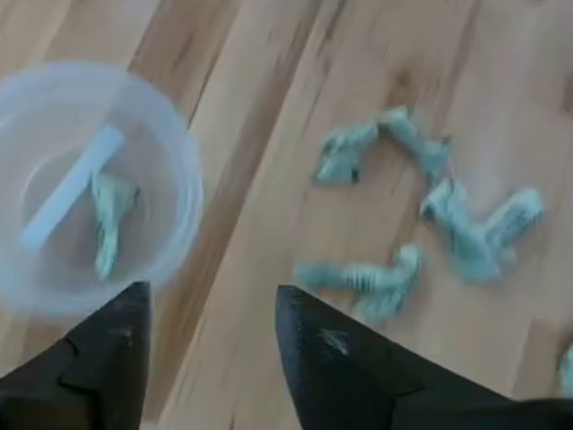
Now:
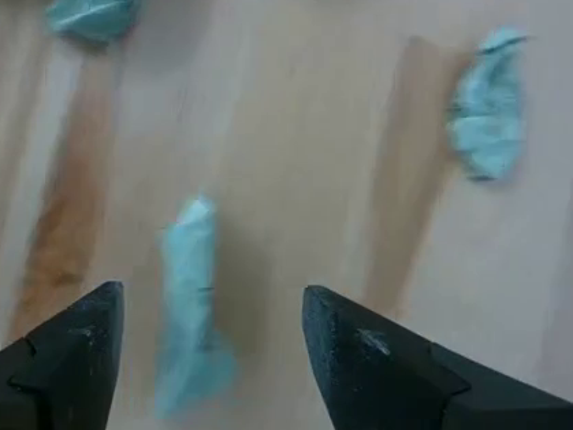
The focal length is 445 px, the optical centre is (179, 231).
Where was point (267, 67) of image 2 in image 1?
[455, 333]
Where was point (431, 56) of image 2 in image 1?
[548, 330]
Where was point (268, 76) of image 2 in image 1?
[456, 337]
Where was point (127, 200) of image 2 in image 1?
hidden
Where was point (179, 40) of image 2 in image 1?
[413, 317]
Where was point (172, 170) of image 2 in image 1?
hidden
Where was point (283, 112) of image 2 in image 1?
[462, 358]
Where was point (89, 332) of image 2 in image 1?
on the gripper
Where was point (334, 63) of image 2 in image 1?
[491, 332]
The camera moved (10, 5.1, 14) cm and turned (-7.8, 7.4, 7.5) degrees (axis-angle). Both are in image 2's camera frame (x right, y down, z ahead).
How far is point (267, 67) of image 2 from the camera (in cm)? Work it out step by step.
Match in image 1: (455, 333)
Lens distortion: small
Corrected for the turn = (455, 333) rotated by (7.8, -7.4, -7.5) degrees = (384, 236)
Shift in y = 236 - 67 = 169 px
Pixels from centre = 236 - 231 = 5 px
Depth = (focal length · move down - pixels from centre · move ahead) / shift = (445 · 5.1 - 5 · 14) / 169 = (2269.5 - 70) / 169 = 2199.5 / 169 = 13.0 cm
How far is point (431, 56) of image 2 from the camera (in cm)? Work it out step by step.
Match in image 1: (548, 330)
Lens distortion: small
Corrected for the turn = (548, 330) rotated by (7.8, -7.4, -7.5) degrees = (461, 222)
Shift in y = 222 - 56 = 166 px
Pixels from centre = 222 - 231 = -9 px
Depth = (focal length · move down - pixels from centre · move ahead) / shift = (445 · 5.1 - (-9) · 14) / 166 = (2269.5 - (-126)) / 166 = 2395.5 / 166 = 14.4 cm
